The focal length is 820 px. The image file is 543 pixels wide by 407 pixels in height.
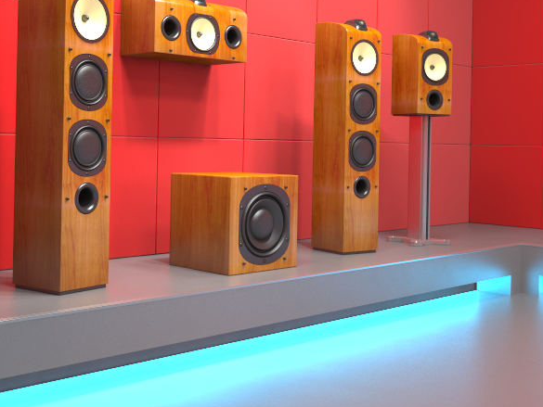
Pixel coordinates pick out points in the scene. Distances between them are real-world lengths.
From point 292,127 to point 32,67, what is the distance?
1.71 metres

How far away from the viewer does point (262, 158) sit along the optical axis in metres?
3.95

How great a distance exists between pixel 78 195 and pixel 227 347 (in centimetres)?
81

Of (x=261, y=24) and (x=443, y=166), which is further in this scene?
(x=443, y=166)

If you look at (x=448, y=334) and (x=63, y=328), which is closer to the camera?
(x=63, y=328)

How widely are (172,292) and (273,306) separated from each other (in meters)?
0.42

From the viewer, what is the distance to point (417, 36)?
3.98 m

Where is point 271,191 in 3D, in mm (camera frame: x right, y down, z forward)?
(0, -47, 3135)

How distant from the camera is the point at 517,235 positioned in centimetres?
455

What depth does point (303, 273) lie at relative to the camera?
3.11 meters

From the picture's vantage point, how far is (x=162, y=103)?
350 centimetres

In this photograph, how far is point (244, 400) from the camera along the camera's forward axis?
239 centimetres

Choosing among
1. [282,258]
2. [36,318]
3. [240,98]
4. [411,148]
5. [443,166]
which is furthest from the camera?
[443,166]

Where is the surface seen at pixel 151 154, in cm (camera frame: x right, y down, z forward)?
(-51, -21, 348)

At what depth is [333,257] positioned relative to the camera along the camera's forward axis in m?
3.56

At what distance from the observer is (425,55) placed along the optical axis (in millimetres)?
3948

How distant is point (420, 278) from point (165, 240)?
1.11 m

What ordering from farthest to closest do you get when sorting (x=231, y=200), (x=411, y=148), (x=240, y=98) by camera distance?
(x=411, y=148), (x=240, y=98), (x=231, y=200)

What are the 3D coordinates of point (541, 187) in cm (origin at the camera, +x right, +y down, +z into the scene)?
(162, -10, 494)

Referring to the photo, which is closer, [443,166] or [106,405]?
[106,405]

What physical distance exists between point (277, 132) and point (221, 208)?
1.07m

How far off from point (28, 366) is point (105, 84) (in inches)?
36.3

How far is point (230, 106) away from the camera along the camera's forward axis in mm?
3781
